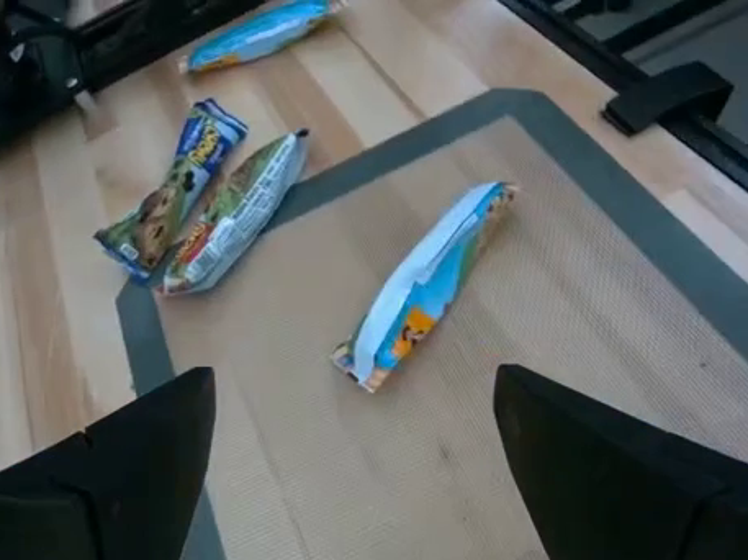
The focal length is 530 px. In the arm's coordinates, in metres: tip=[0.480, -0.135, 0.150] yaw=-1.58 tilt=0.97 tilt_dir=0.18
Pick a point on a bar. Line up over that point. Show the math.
Bar: pixel (426, 287)
Spot straight below the gripper: (423, 531)
Error right in the picture: about 0.016 m
Error up in the picture: about 0.107 m
Picture right, in the arm's axes = (cos(yaw), sin(yaw)) = (cos(-1.58), sin(-1.58)) = (-0.009, -1.000)
Picture up, in the arm's axes = (-sin(yaw), cos(yaw)) = (1.000, -0.009)
Move = error right * picture right + error up * picture up = 0.016 * (-0.009, -1.000) + 0.107 * (1.000, -0.009) = (0.107, -0.017) m
New position = tip + move = (0.480, -0.135) + (0.107, -0.017) = (0.587, -0.152) m
Distance to move = sqrt(0.107^2 + (-0.017)^2) = 0.108 m
Lined up before moving (within 0.02 m)? 0.108 >= 0.02, so no
